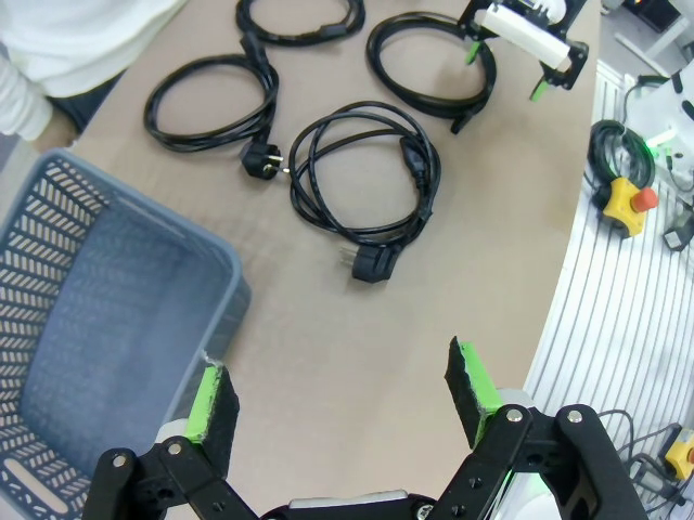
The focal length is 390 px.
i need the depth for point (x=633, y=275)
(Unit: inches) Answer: Around 22.9 in.
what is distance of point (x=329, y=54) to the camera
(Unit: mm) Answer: About 439 mm from the camera.
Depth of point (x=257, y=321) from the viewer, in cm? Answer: The depth is 37.6 cm.
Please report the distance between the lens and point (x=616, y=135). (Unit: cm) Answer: It's roughly 60.4 cm from the lens.
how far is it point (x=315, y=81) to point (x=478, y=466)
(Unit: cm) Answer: ~44.4 cm
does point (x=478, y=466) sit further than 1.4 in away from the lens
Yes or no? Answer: yes
